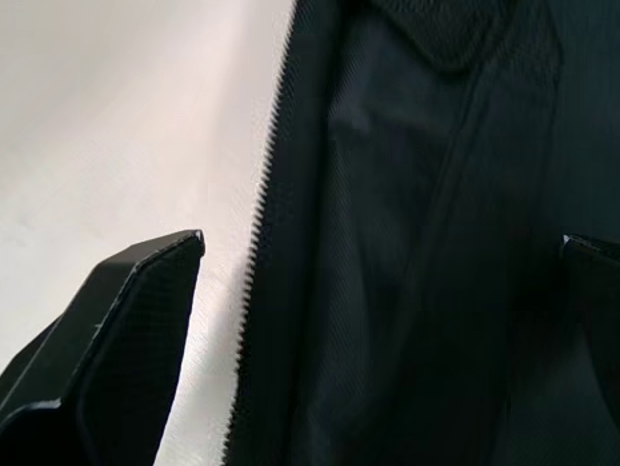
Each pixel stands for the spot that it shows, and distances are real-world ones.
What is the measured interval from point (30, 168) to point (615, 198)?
0.444ft

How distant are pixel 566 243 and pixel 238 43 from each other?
0.092 meters

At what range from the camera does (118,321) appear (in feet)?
0.225

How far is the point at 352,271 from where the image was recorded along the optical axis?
0.342ft

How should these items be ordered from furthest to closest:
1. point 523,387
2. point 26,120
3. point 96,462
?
point 26,120
point 523,387
point 96,462

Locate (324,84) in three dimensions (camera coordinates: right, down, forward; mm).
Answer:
(3, -32, 112)

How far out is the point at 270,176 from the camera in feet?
0.364

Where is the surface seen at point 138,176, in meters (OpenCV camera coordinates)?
(-0.042, -0.014, 0.128)

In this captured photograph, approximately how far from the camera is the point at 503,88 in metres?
0.107

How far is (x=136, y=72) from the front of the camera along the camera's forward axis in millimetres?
135

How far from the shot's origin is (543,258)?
3.96 inches

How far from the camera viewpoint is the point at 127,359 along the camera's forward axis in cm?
7.1

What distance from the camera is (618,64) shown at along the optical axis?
0.108 m

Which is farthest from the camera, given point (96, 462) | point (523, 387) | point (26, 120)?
point (26, 120)

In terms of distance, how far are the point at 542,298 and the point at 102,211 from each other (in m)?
0.100

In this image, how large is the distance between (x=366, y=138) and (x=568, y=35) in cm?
5.1

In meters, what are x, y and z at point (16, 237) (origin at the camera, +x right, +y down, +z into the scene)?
(-0.070, 0.001, 0.128)

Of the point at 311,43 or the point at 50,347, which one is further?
the point at 311,43

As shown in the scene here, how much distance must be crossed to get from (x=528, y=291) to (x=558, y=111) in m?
0.039

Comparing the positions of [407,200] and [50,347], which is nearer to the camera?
[50,347]

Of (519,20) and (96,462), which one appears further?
(519,20)

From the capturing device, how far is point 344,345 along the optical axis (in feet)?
0.331

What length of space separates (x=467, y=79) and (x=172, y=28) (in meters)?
0.079
